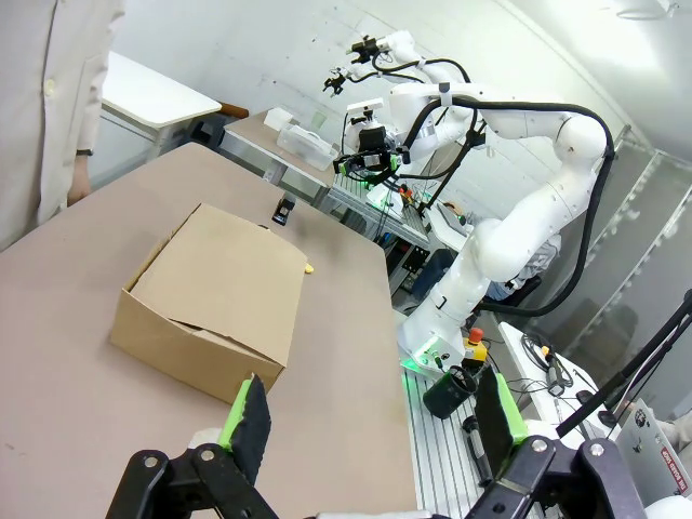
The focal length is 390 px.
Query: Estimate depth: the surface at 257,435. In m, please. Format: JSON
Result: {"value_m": 0.126}
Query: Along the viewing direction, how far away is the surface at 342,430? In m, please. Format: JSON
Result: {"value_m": 0.464}
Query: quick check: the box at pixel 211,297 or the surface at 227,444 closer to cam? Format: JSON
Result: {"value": "surface at 227,444"}
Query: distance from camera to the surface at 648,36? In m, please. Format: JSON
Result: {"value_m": 1.589}
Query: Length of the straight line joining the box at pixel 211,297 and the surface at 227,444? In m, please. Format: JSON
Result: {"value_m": 0.312}
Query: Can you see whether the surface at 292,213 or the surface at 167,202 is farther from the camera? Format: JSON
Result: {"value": "surface at 292,213"}
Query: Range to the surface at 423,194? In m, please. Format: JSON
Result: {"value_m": 2.612}
